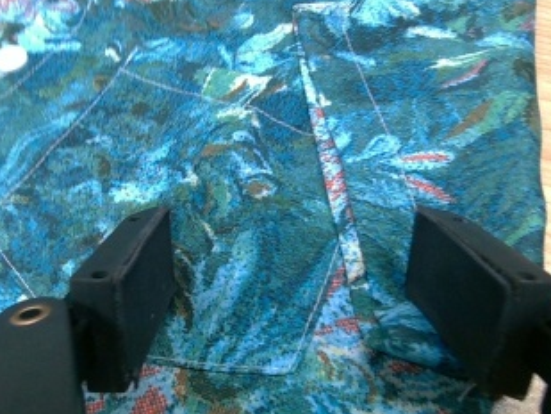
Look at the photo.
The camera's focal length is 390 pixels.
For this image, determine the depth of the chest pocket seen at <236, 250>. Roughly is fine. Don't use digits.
Four inches.
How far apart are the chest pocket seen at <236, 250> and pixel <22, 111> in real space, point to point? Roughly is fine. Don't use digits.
Four inches.
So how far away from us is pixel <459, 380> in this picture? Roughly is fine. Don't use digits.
Three inches.
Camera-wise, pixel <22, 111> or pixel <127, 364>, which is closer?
Pixel <127, 364>.
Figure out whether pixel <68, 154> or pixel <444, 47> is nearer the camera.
Pixel <68, 154>.
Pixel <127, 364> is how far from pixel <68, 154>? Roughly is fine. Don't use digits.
Four inches.
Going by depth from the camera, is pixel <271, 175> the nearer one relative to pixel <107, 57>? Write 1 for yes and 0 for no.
1
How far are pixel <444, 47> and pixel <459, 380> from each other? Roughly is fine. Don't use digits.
Five inches.
